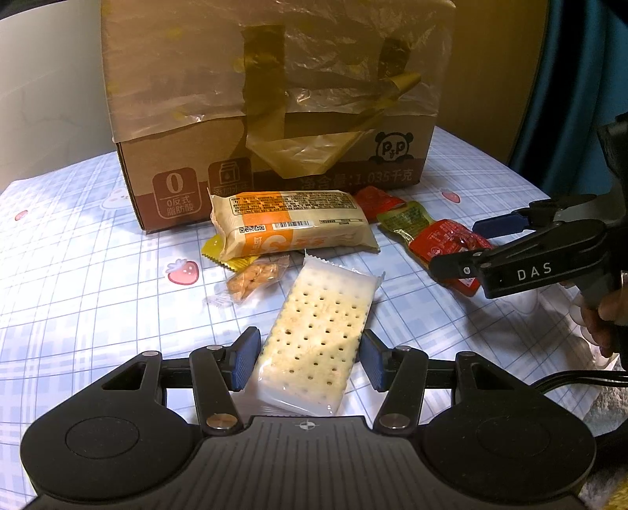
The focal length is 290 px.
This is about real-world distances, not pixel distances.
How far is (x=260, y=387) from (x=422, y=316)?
12.0 centimetres

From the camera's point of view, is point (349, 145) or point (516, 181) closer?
point (349, 145)

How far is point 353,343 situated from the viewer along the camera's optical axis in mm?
141

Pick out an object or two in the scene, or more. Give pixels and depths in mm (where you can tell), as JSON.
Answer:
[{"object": "taped cardboard box", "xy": [275, 118], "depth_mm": 194}, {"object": "small clear nut packet", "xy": [255, 277]}, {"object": "white cracker pack", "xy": [318, 337], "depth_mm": 143}, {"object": "long orange-and-beige pack", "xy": [291, 224], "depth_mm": 191}, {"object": "yellow wrapper", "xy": [214, 249]}, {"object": "checked strawberry cloth", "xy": [79, 275], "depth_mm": 187}]

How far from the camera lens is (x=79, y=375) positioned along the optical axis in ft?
0.43

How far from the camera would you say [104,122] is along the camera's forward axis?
89.0cm

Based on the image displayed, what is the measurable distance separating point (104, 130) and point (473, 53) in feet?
4.31

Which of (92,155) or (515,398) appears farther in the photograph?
(92,155)

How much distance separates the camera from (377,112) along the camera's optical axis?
21.2cm

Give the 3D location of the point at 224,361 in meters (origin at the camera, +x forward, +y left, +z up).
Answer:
(0.098, 0.031, -0.035)

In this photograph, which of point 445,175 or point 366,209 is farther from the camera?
point 445,175

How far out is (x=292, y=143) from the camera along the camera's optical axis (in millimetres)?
187

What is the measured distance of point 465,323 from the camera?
0.19 meters

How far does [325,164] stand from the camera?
0.616 ft

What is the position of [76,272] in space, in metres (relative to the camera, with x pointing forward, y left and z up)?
(0.189, 0.197, -0.008)

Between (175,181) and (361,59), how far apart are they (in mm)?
174

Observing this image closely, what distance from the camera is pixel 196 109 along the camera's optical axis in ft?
0.56

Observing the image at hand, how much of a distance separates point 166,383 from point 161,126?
0.17 meters
